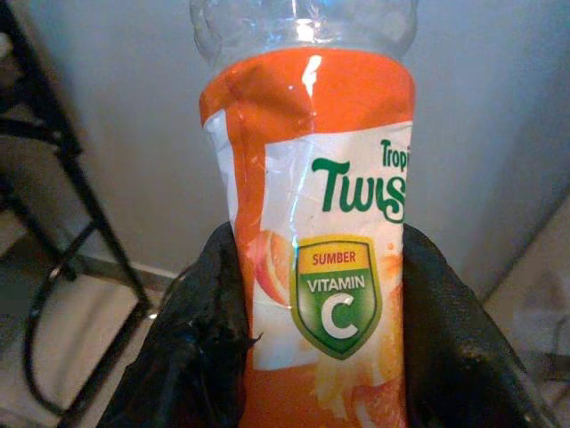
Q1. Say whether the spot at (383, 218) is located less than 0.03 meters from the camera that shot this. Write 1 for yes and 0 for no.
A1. 0

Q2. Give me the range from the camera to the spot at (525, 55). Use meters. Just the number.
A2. 0.379

